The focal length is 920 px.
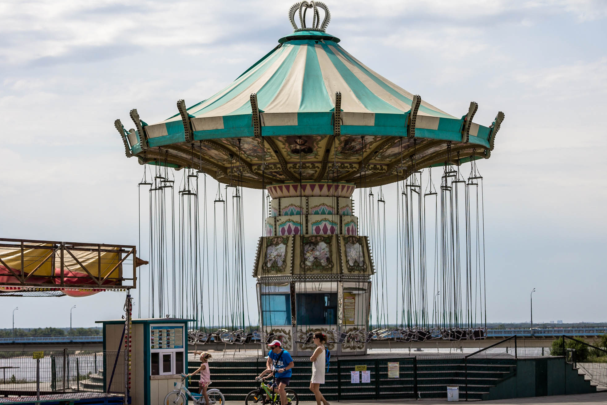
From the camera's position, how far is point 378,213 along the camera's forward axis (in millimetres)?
31275

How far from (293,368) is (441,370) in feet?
12.3

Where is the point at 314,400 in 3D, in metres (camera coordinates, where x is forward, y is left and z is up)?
(22.49, -0.26, -4.84)

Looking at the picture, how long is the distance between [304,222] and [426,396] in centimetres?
772

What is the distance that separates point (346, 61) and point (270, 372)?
12445 millimetres

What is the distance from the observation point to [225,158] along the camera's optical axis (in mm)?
28989

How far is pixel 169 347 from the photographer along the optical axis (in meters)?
20.0

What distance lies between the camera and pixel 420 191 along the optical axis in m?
27.9

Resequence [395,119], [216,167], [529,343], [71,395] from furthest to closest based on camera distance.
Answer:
[529,343]
[216,167]
[395,119]
[71,395]

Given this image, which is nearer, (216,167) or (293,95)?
(293,95)

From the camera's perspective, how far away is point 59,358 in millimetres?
30917

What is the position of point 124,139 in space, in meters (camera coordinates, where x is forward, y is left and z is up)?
(27.83, 5.36, 1.89)

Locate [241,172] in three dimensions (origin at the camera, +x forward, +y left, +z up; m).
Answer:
(30.25, 2.02, 0.97)

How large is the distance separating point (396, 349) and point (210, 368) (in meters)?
17.6

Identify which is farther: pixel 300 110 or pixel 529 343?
pixel 529 343

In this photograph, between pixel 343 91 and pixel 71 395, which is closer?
pixel 71 395

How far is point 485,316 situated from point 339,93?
842cm

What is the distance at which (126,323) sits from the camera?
64.4 ft

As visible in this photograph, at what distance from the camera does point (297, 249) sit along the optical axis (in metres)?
28.1

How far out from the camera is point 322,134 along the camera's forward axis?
80.6ft

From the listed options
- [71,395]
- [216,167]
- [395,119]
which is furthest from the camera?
[216,167]

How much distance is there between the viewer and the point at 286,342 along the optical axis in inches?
1094

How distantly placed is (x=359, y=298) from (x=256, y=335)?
3.40 m
